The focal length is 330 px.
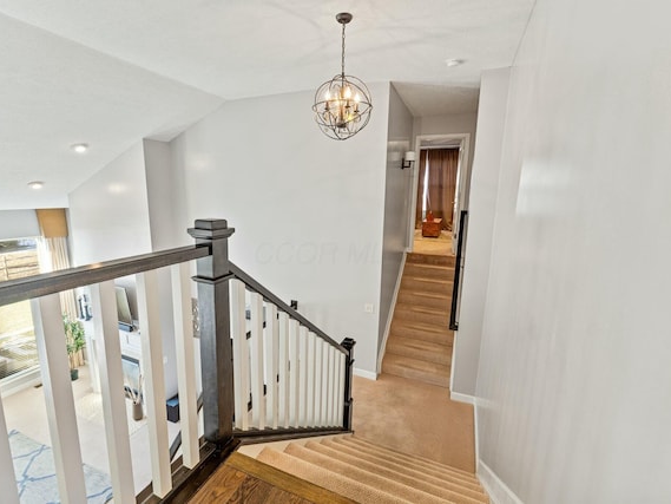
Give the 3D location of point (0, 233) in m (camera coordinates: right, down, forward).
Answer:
(-5.67, -0.32, 5.40)

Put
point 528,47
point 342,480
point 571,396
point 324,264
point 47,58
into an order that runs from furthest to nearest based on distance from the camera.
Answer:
point 324,264
point 47,58
point 528,47
point 342,480
point 571,396

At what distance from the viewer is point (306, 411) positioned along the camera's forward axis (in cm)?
227

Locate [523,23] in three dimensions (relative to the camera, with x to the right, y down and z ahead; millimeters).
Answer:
(1309, -1600, 2307)

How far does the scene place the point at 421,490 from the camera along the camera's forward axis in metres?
1.92

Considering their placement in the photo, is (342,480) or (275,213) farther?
(275,213)

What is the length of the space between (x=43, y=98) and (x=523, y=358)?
14.8ft

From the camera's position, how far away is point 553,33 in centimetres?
159

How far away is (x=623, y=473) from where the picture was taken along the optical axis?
79 cm

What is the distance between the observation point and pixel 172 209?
4.91 metres

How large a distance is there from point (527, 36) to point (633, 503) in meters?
2.65

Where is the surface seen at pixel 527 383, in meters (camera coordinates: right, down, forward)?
(0.92, 0.63, 1.58)

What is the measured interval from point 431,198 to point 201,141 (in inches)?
241

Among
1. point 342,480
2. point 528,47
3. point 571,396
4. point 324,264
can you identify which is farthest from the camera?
point 324,264

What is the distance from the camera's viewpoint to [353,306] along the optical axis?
13.2 feet

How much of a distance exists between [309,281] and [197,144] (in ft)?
8.19

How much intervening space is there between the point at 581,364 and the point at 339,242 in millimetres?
3046

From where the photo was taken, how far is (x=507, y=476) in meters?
1.80

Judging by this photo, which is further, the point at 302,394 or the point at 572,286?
the point at 302,394

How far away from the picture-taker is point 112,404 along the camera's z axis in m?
0.93

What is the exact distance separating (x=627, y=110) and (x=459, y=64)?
262 centimetres

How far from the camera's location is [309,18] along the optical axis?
7.41ft

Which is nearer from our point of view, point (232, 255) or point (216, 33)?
point (216, 33)
